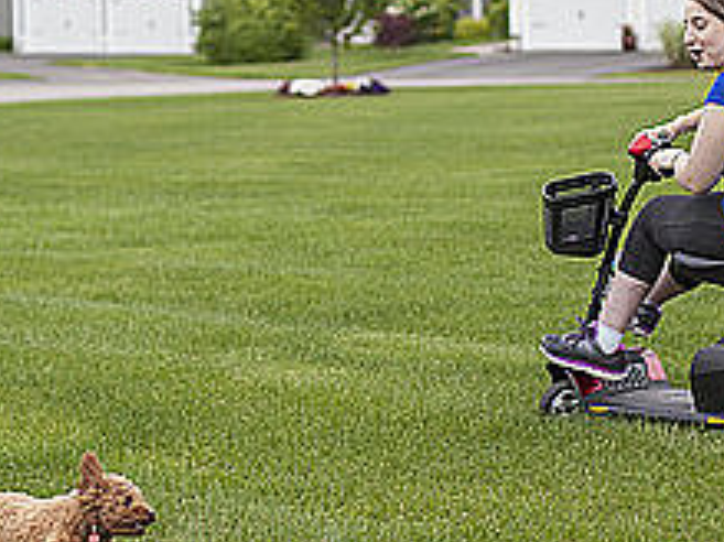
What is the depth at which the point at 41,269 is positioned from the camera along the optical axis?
14.2 m

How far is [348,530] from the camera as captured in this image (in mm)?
7554

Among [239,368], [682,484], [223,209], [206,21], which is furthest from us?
[206,21]

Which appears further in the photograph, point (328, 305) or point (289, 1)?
point (289, 1)

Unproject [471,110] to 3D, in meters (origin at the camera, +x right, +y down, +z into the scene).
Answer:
(1.48, -2.18, 30.02)

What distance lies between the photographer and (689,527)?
7.43 metres

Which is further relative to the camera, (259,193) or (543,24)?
(543,24)

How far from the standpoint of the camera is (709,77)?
38202mm

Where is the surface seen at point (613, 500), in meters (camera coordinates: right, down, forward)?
(0.88, 0.80, 7.84)

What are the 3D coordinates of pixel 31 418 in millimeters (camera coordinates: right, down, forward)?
(-1409, 626, 9437)

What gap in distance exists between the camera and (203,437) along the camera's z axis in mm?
9020

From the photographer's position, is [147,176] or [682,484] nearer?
[682,484]

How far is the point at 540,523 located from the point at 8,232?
9.44m

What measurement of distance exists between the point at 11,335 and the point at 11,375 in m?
1.16

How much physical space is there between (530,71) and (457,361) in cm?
3365

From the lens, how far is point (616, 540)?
289 inches

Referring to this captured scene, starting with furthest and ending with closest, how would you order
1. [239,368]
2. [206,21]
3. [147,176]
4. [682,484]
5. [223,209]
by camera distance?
[206,21]
[147,176]
[223,209]
[239,368]
[682,484]

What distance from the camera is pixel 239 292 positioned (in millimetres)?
12928

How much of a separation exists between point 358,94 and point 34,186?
617 inches

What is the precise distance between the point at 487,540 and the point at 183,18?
48216 mm

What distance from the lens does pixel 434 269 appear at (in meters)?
13.7

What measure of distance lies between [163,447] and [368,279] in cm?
458

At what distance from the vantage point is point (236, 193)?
18828 millimetres
